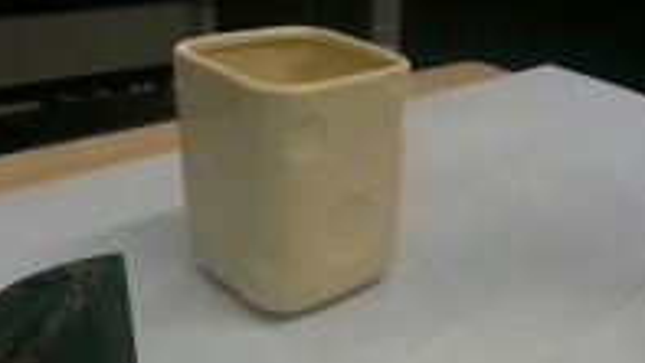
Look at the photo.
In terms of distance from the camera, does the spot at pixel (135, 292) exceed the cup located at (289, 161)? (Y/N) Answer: Y
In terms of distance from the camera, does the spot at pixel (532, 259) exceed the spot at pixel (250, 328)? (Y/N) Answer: Y
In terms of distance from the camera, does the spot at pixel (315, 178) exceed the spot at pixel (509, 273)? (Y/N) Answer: N
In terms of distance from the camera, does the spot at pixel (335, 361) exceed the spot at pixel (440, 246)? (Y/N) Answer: N
